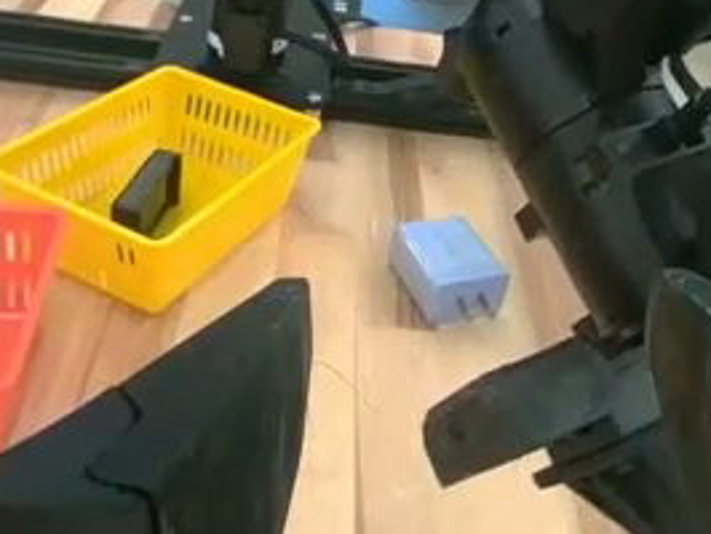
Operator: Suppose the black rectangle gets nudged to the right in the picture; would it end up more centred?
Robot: yes
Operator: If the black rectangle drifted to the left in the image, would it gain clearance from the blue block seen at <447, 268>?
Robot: yes
